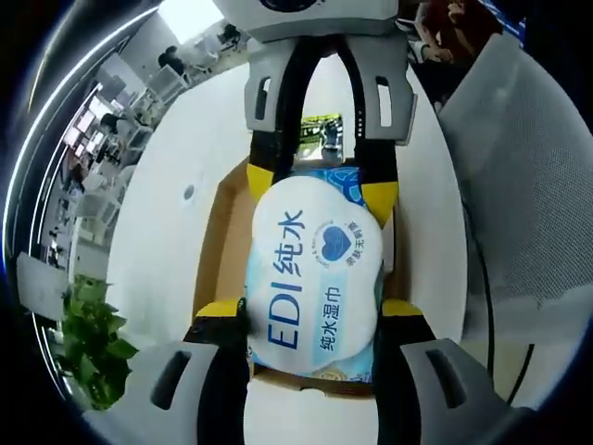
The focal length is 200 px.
Comparing pixel (177, 171) and pixel (161, 104), the smaller distance from the camera belongs to pixel (177, 171).
The straight-line distance between pixel (334, 262) and pixel (177, 171) is 60.5 cm.
The distance from pixel (187, 227) to pixel (428, 176) is 51.5 cm.
Looking through the camera, pixel (428, 176) is about 28.9 cm away.
Looking through the camera, pixel (220, 285) is about 31.1 cm away.
